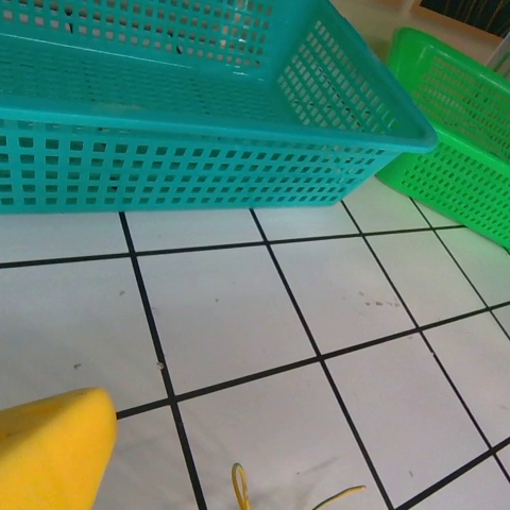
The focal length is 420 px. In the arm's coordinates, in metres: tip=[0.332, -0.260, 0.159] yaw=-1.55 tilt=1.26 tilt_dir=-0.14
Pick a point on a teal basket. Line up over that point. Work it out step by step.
Teal basket: at (233, 135)
Going straight down, the gripper lands: below the picture
Gap right in the picture ≈ -0.031 m
Gap up in the picture ≈ 0.162 m
Picture right, in the arm's axes = (cos(yaw), sin(yaw)) = (cos(-1.55), sin(-1.55)) = (0.021, -1.000)
Picture up, in the arm's axes = (-sin(yaw), cos(yaw)) = (1.000, 0.021)
Move = gap right × picture right + gap up × picture up = -0.031 × (0.021, -1.000) + 0.162 × (1.000, 0.021) = (0.161, 0.034) m
Goal = tip + move = (0.332, -0.260) + (0.161, 0.034) = (0.493, -0.226) m
Distance to move = √(0.161² + 0.034²) = 0.165 m
Lined up already (within 0.02 m)? 0.165 ≥ 0.02, so no
